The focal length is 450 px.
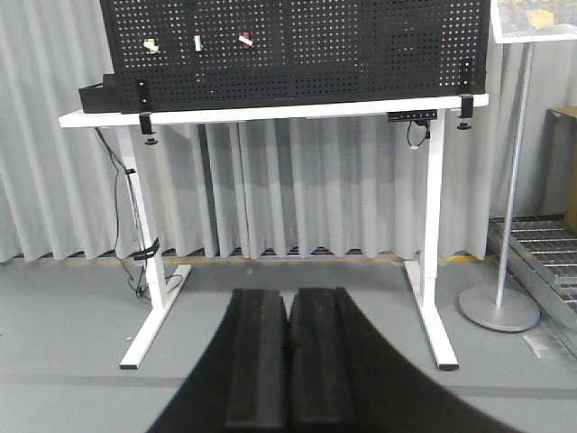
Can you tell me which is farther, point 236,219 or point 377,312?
point 236,219

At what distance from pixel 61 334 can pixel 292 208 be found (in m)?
1.06

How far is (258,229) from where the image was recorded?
2104 mm

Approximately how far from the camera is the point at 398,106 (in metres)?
1.18

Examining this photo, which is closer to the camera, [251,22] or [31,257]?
[251,22]

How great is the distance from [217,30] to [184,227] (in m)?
1.18

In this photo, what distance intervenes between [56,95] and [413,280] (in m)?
1.73

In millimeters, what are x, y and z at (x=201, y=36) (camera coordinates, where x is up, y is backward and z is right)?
(435, -1168, -222)

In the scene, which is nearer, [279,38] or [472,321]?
[279,38]

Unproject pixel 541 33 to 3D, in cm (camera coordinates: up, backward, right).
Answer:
(48.8, -129.0, 73.3)

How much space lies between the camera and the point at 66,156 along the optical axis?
80.10 inches

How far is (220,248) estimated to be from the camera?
7.015 ft

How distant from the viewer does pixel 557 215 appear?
209.4cm

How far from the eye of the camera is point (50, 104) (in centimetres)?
195.6

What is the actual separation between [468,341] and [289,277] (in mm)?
776

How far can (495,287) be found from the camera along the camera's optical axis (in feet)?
5.88

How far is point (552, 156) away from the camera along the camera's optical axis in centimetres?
203.0

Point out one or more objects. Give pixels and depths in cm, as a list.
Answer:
- red switch [245, 41]: 115.1 cm
